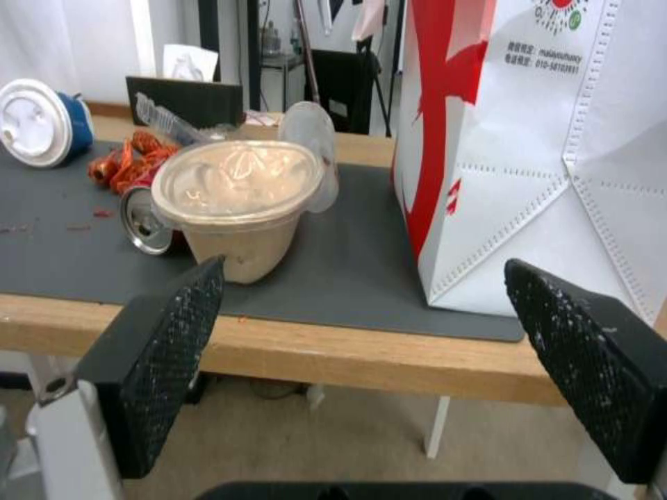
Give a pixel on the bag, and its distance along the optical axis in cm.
column 542, row 153, 24.4 cm

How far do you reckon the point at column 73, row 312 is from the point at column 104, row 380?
25.1 cm

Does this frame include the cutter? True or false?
false

